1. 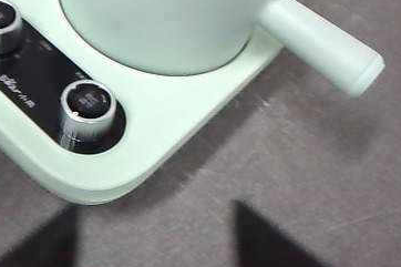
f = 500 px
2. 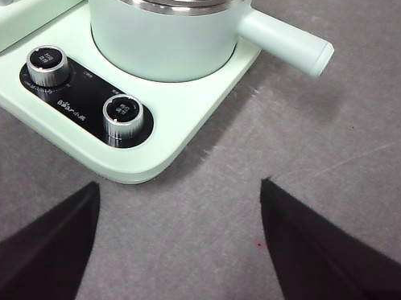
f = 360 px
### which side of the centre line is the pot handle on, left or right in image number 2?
right

